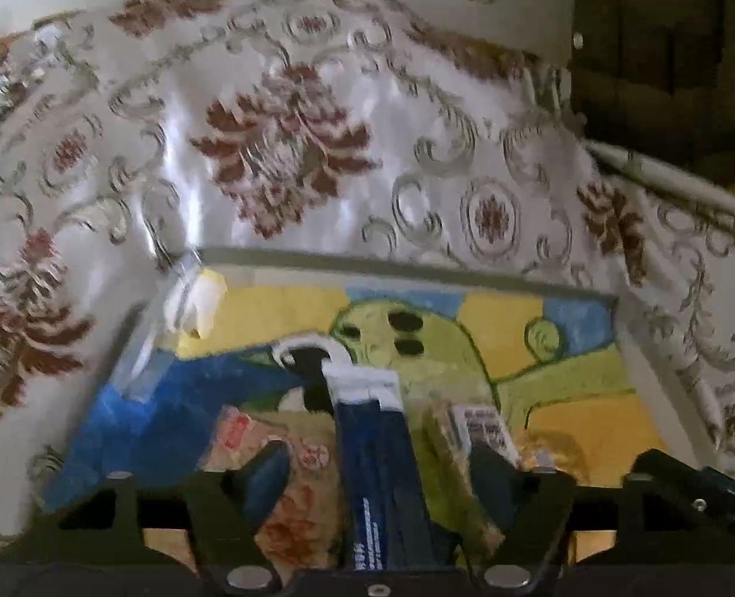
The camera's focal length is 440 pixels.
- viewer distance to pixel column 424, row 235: 0.370 m
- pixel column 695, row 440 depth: 0.221 m
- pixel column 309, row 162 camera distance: 0.372 m
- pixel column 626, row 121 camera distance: 0.515 m
